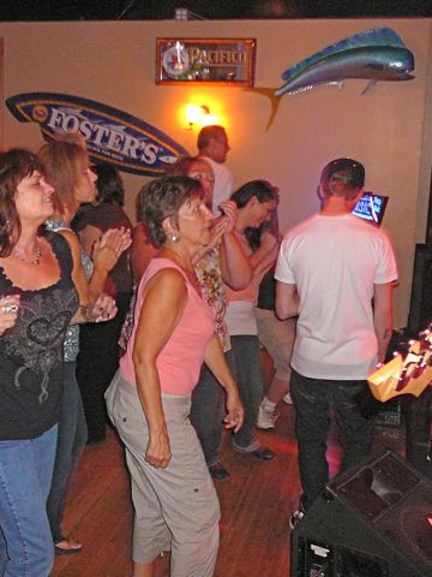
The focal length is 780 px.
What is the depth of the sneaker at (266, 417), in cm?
516.1
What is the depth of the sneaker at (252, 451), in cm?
458.9
